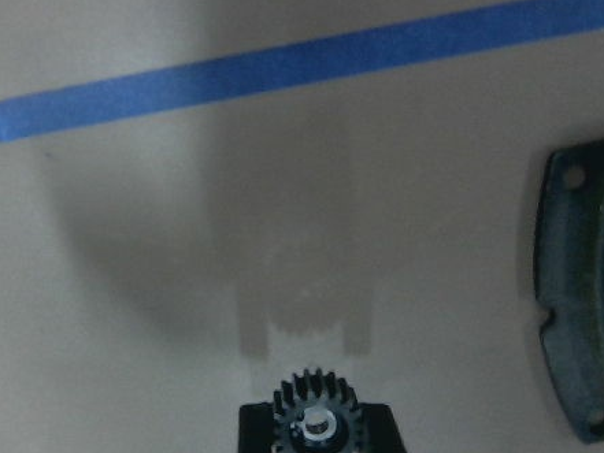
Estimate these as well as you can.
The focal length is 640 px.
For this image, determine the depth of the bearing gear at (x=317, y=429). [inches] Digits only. 5.9
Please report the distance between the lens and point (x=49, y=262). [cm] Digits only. 16.2
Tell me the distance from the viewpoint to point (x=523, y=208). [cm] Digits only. 16.7
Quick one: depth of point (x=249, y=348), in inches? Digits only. 6.9
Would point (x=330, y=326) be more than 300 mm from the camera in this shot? nope
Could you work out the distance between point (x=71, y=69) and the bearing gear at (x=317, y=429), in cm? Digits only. 10.3
